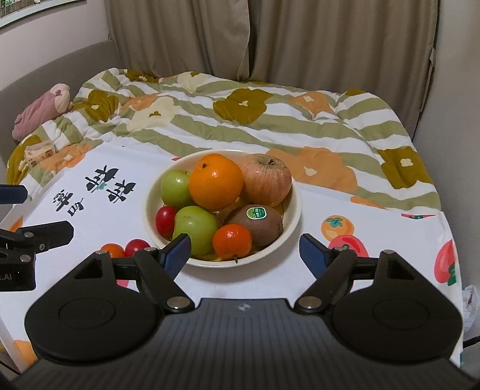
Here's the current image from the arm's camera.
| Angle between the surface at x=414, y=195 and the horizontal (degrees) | 29 |
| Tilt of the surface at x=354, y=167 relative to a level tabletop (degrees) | 7 |
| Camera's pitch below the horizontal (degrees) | 45 |
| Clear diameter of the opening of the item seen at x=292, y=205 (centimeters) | 18.8 |
